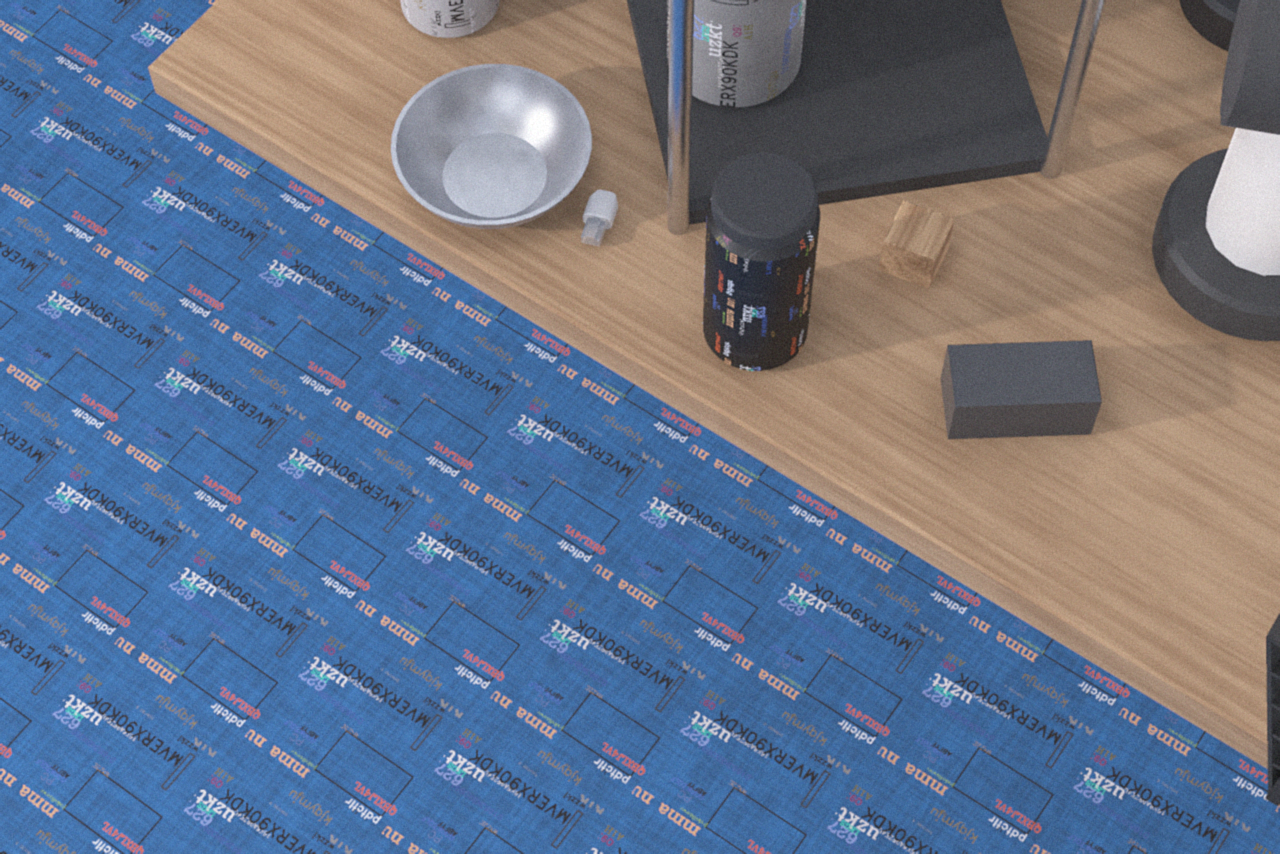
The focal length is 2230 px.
how about pixel column 122, row 177, is it farther than 4 meters from the camera -> no
What's the depth to the block at column 1020, row 389? -> 1.26 meters
How far away does the bowl at column 491, row 145 sit from the point where this was shot? -> 1.39 meters
Could you estimate how far the jar at column 760, row 260 is from the camera? -> 1.21 meters
What's the range from the camera to pixel column 992, row 65? -> 1.41 meters
Figure out whether pixel column 1244, row 282 or pixel column 690, row 765 is nearer the camera. -> pixel column 1244, row 282
From this vantage point, how far off is pixel column 1271, row 397? -> 1.30 meters
